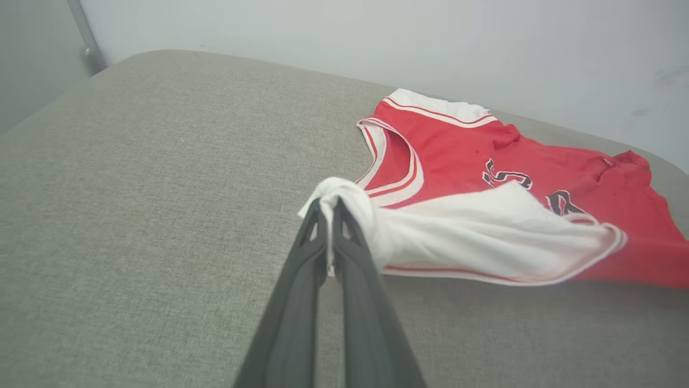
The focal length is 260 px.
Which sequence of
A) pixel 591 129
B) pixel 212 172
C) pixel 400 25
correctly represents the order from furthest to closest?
pixel 591 129
pixel 400 25
pixel 212 172

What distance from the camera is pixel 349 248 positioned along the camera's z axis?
0.08 metres

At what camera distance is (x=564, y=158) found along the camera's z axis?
0.37 metres

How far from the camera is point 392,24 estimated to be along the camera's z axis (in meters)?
0.56

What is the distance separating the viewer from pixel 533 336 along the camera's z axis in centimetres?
20.1

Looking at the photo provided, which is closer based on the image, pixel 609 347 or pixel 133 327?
pixel 133 327

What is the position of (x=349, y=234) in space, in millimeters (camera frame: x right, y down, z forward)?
(2, 17, 87)

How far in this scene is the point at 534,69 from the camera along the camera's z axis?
605 millimetres

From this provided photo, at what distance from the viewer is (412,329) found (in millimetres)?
189

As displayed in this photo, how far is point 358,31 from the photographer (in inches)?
22.77

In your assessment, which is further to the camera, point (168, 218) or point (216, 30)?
point (216, 30)

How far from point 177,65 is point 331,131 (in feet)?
0.92

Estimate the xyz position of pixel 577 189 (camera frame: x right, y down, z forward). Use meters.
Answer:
(0.287, 0.008, 0.314)

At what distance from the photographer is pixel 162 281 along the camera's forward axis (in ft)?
0.59

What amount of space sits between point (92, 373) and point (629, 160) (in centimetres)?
64.1

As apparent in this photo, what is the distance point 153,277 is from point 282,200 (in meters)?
0.11

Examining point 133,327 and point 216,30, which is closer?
point 133,327

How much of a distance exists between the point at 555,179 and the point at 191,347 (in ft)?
1.35

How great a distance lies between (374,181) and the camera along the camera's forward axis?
0.27 m

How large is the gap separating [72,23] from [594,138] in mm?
1147

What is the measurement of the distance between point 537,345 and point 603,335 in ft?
0.24

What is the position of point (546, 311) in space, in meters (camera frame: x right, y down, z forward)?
(0.172, 0.109, 0.215)

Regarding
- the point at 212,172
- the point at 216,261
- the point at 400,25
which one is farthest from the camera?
the point at 400,25
